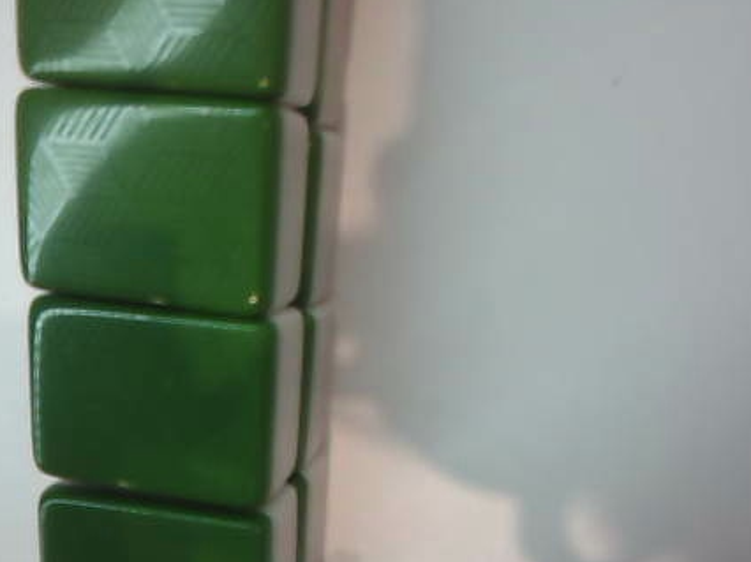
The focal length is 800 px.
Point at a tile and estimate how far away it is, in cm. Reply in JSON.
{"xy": [163, 201], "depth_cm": 12.5}
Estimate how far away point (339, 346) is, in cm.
17.0
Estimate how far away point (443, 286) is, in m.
0.161
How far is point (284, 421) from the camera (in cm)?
13.9
